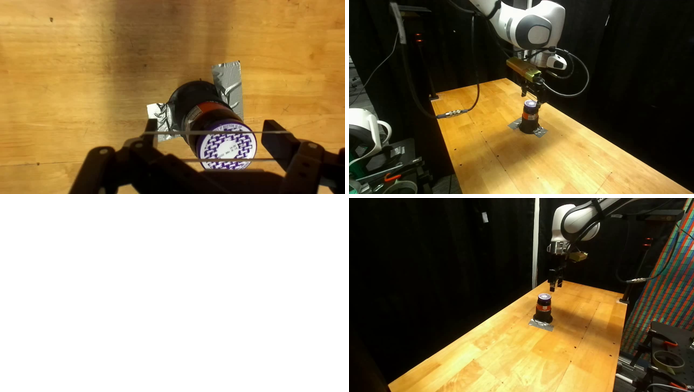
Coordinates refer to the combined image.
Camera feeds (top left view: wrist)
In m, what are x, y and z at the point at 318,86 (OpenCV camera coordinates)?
(0.265, -0.021, 0.361)

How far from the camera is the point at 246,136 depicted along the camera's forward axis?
0.206 m

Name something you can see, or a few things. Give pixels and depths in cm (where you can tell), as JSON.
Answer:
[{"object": "thin pale elastic band", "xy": [188, 132]}, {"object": "purple-white lid", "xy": [227, 148], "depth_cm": 20.7}]

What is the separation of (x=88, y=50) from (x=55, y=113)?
4.39 inches

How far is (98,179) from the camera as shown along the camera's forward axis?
0.285 ft

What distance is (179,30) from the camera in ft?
0.993

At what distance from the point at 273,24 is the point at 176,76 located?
0.180m

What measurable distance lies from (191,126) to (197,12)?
0.581 ft

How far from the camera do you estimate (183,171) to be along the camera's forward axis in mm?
86

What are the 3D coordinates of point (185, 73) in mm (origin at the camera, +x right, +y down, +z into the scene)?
(20, -40, 322)

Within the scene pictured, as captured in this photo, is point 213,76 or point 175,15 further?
point 213,76

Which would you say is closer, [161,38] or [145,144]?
[145,144]

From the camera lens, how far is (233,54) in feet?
1.067

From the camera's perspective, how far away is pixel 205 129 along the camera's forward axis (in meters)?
0.204

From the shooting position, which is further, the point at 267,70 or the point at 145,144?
the point at 267,70

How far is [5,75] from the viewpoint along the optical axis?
0.285 m

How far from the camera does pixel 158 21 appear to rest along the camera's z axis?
29.6cm

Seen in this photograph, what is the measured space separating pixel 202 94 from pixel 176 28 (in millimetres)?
109
